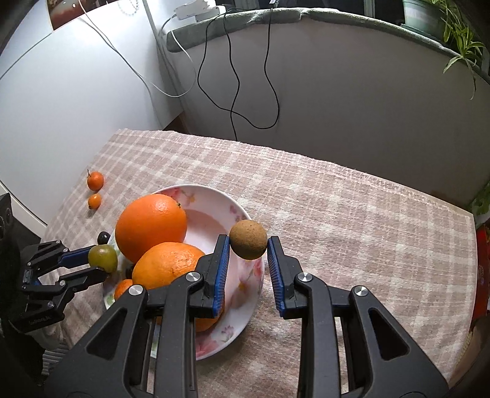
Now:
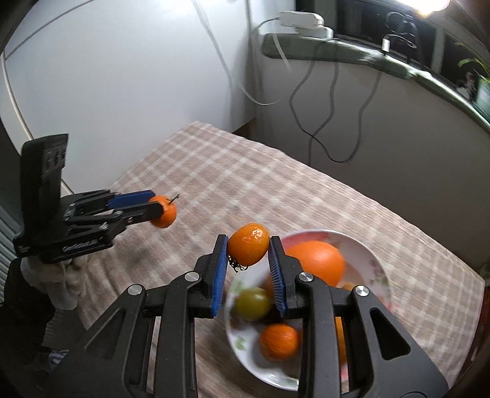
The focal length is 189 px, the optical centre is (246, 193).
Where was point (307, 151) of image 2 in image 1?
[232, 127]
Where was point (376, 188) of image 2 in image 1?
[315, 145]
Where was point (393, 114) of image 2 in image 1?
[300, 62]
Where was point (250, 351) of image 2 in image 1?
hidden
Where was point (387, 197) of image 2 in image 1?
[329, 151]
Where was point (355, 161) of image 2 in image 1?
[282, 123]
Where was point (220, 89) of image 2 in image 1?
[137, 95]
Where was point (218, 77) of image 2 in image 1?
[133, 85]
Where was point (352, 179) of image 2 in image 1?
[287, 142]
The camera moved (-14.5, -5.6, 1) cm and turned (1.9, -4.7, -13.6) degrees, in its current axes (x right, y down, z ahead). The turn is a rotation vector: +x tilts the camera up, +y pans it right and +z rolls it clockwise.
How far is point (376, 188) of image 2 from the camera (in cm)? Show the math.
In image 1: (315, 145)
Lens distortion: too large to triangulate
Estimated depth ≈ 50.1 cm
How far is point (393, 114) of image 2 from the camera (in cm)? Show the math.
In image 1: (300, 62)
Lens distortion: too large to triangulate
Estimated depth ≈ 33.0 cm
